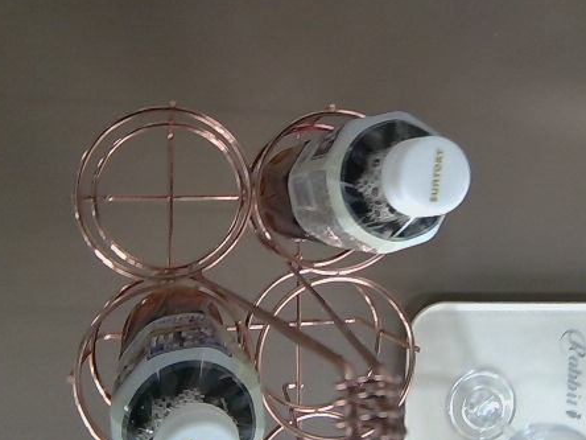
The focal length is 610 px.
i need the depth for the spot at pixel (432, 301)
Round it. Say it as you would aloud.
Fifty-nine centimetres
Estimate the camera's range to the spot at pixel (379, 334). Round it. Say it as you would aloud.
Fifty-eight centimetres
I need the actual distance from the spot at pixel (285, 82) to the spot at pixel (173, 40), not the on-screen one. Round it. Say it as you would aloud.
Eleven centimetres
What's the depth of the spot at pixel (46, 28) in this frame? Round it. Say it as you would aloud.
Fifty-four centimetres
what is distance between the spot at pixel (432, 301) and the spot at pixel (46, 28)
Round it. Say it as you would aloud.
Forty-three centimetres
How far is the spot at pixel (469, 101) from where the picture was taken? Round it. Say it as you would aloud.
Fifty-seven centimetres
